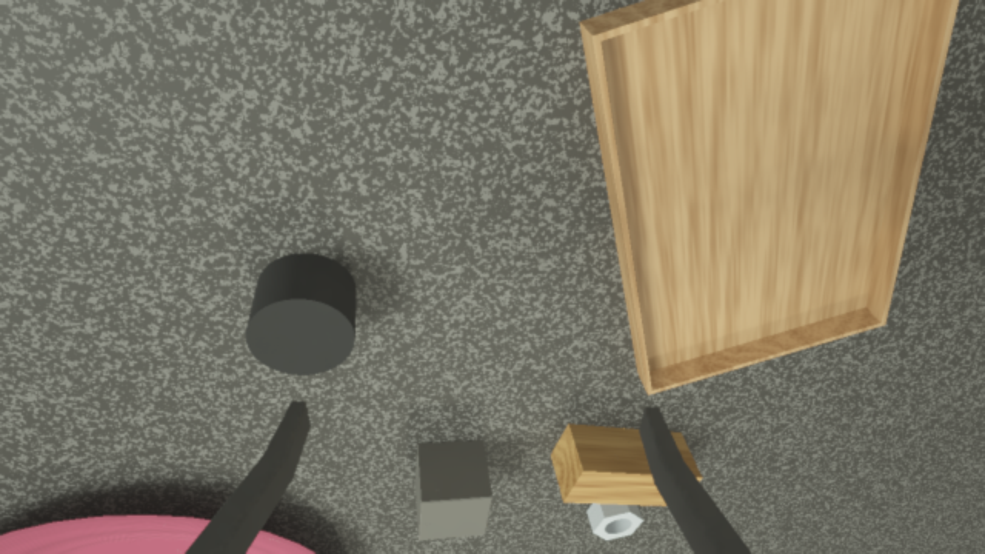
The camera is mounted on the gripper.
Prompt: Distance the end effector must still advance to draw level with the block at (x=451, y=490) in cm?
Response: ~6.7 centimeters

Prompt: tcp to the cap along the approach axis, how far
Measure in cm.
Response: ~5.1 centimeters

Prompt: how far is the hand from the tray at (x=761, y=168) at the finger tips
Measure in cm.
Response: ~14.3 centimeters

Prompt: Compute the distance along the gripper's forward axis from the finger tips to the nut. Measure in cm.
Response: ~10.7 centimeters

